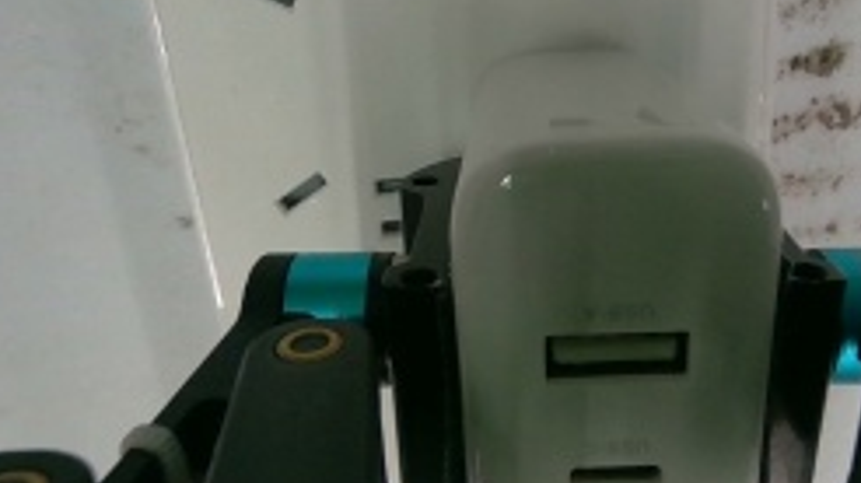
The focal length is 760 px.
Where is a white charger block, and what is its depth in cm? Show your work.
Location: (617, 215)
Edges: (460, 323), (771, 323)
Apparent size = 771 - 460 = 311 px
Real size: about 3.0 cm
Distance = focal length * real size / apparent size = 760 * 3.0 / 311 = 7.3 cm
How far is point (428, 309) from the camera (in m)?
0.080
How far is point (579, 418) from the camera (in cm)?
7.6
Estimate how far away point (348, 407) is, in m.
0.065
